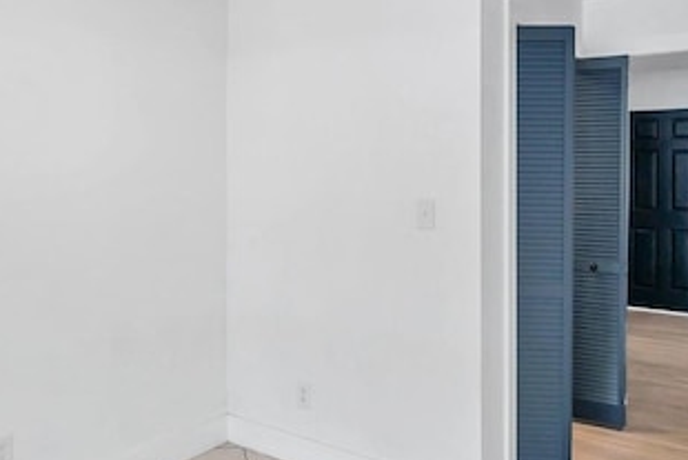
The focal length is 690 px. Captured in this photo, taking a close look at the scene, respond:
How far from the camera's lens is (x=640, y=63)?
5976mm

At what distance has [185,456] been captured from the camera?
332 cm

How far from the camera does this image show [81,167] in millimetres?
2695

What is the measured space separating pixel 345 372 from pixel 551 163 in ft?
4.27

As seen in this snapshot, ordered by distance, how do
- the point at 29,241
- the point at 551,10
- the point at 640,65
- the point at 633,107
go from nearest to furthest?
1. the point at 29,241
2. the point at 551,10
3. the point at 640,65
4. the point at 633,107

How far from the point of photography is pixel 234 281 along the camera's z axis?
3547mm

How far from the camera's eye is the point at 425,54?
9.56ft

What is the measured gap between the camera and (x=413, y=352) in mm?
3042

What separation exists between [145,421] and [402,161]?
5.35 feet

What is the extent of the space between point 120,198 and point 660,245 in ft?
19.3

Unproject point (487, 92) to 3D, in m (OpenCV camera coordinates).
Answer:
(0.56, -0.56, 2.88)

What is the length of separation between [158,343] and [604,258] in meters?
2.43

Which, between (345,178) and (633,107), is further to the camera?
(633,107)

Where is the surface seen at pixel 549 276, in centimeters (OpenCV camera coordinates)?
(88, 19, 328)

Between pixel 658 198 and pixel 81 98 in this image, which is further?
pixel 658 198

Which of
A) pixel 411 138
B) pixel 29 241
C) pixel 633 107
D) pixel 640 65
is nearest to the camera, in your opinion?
pixel 29 241

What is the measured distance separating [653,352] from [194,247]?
4.05 meters

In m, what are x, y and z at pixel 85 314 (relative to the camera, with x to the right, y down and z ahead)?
(-1.07, 0.35, 2.76)

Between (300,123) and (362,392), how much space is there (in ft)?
4.11

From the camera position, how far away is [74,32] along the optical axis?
8.58 feet

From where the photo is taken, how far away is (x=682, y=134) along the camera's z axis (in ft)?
23.2

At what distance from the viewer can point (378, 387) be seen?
124 inches
